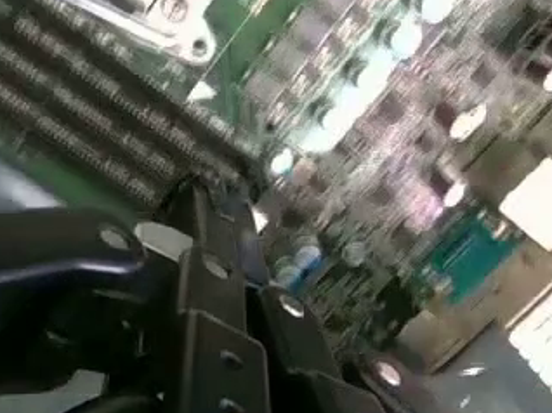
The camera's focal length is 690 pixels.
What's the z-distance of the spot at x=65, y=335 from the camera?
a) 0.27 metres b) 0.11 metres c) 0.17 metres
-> b
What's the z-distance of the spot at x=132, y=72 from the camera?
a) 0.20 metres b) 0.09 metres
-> a
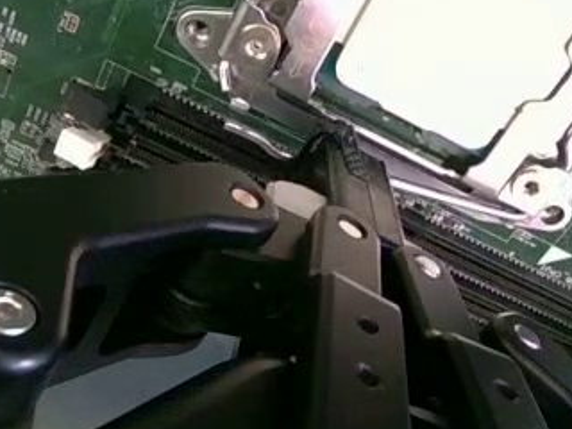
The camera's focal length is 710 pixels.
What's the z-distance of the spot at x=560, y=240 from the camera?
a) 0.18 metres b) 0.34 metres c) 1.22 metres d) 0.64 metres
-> a
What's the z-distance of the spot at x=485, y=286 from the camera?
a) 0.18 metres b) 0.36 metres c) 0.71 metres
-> a
